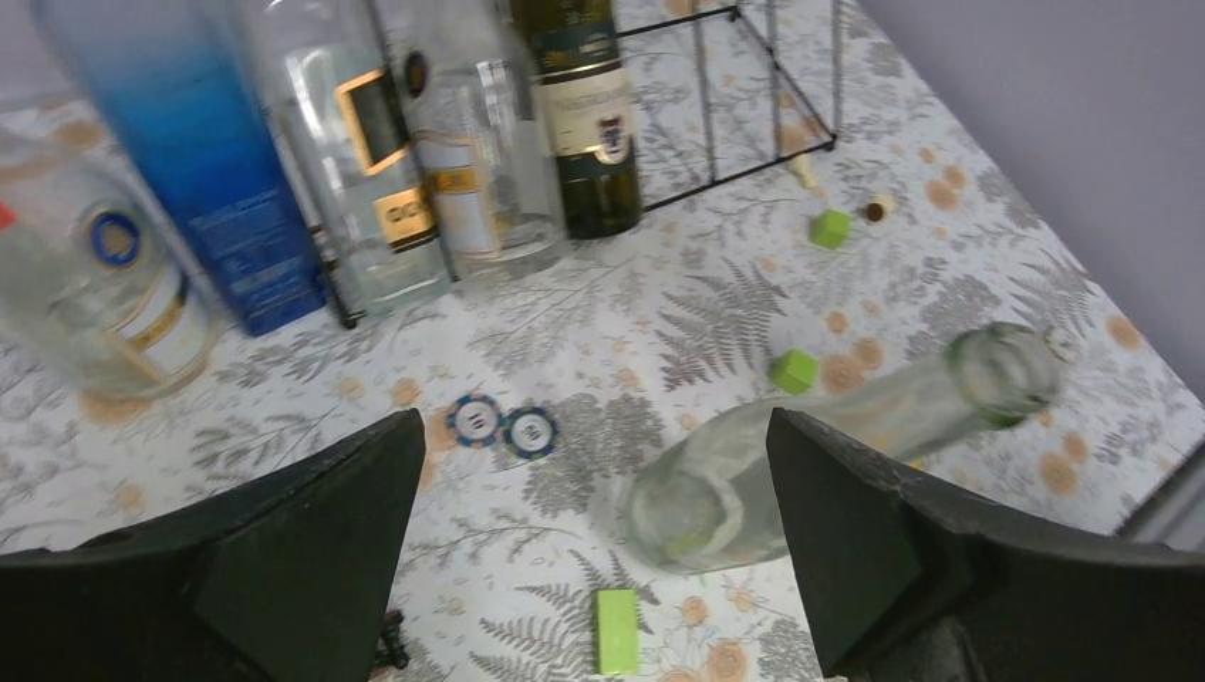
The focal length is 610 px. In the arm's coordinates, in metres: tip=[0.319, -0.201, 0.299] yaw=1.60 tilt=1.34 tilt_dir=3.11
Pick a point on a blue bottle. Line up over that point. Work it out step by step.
Blue bottle: pixel (148, 50)
Where the gripper would land: (492, 563)
Offset right in the picture ~ -0.160 m
Offset up in the picture ~ 0.147 m
Picture right, in the arm's axes = (cos(yaw), sin(yaw)) = (cos(1.60), sin(1.60)) = (-0.029, 1.000)
Picture up, in the arm's axes = (-sin(yaw), cos(yaw)) = (-1.000, -0.029)
Move = offset right * picture right + offset up * picture up = -0.160 * (-0.029, 1.000) + 0.147 * (-1.000, -0.029) = (-0.142, -0.164) m
New position = tip + move = (0.319, -0.201) + (-0.142, -0.164) = (0.177, -0.365) m
Distance to move = sqrt((-0.142)**2 + (-0.164)**2) = 0.217 m
Lined up before moving (within 0.02 m)? 0.217 >= 0.02, so no
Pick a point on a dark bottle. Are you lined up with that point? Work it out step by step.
Dark bottle: pixel (574, 67)
Where the gripper would land: (492, 563)
Offset right in the picture ~ 0.016 m
Offset up in the picture ~ 0.303 m
Picture right, in the arm's axes = (cos(yaw), sin(yaw)) = (cos(1.60), sin(1.60)) = (-0.029, 1.000)
Picture up, in the arm's axes = (-sin(yaw), cos(yaw)) = (-1.000, -0.029)
Move = offset right * picture right + offset up * picture up = 0.016 * (-0.029, 1.000) + 0.303 * (-1.000, -0.029) = (-0.303, 0.007) m
New position = tip + move = (0.319, -0.201) + (-0.303, 0.007) = (0.016, -0.194) m
Distance to move = sqrt((-0.303)**2 + 0.007**2) = 0.303 m
Lined up (within 0.02 m)? 0.303 >= 0.02, so no
